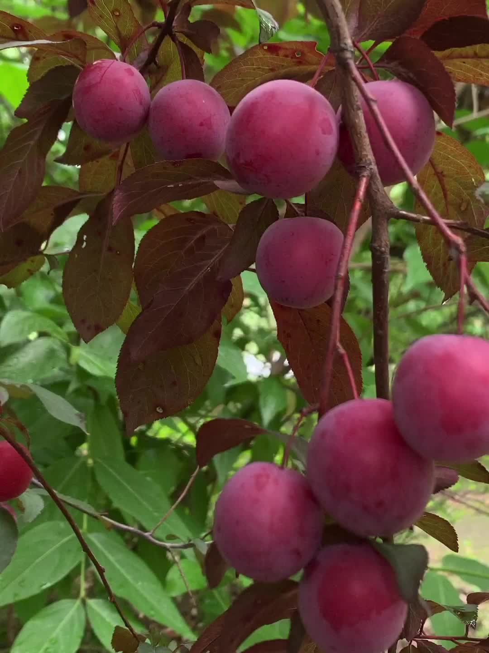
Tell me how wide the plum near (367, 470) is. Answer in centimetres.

3.0 centimetres

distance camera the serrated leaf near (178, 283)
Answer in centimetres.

29.9 centimetres

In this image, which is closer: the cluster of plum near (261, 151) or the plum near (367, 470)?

the plum

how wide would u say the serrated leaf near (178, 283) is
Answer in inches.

1.1 inches

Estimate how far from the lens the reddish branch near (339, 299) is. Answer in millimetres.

221 millimetres

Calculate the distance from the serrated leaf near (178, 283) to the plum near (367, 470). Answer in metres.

0.106 metres

